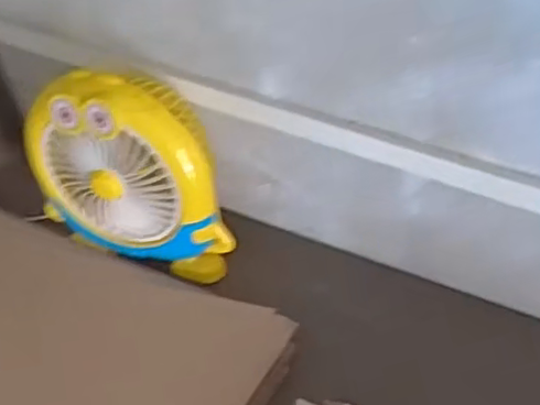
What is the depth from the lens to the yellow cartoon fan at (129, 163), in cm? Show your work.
Edge pixels: (129, 71), (129, 257)
True size across the view ≈ 22.8 cm
Size in pixels = 257 - 71 = 186 px
Focal length ≈ 680 px
Distance = focal length * true size / size in pixels = 680 * 22.8 / 186 = 83.4 cm
